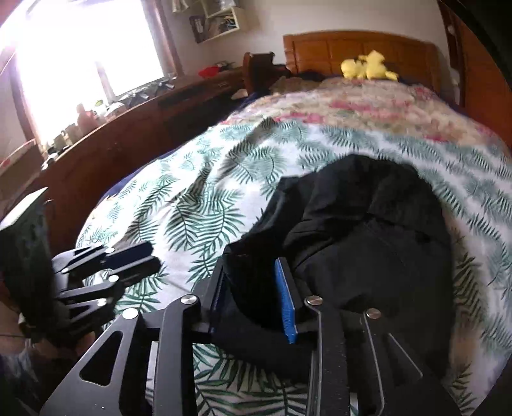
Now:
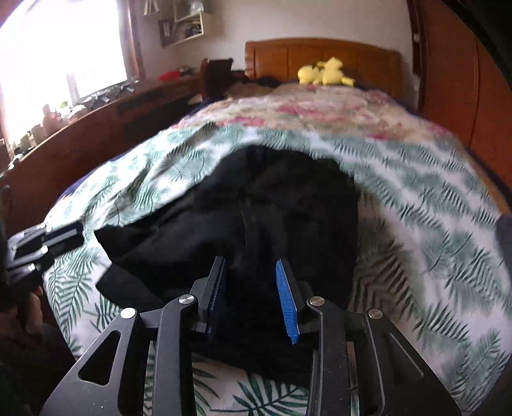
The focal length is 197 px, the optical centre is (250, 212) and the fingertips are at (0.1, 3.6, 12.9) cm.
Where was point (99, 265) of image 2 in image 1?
[169, 285]
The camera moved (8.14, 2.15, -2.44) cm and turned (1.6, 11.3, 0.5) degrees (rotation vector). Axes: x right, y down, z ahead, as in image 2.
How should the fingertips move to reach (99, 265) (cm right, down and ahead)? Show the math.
In image 1: (169, 285)
Lens distortion: too large to triangulate
Depth by eye ≈ 23.3 cm
Right of the camera ≈ -23.7 cm
Down from the camera ≈ 8.3 cm
From the fingertips = (right, down, depth) − fingertips = (-23.7, 8.3, 23.3) − (0.1, 3.6, 12.9) = (-23.8, 4.7, 10.4) cm
Between the fingers? no
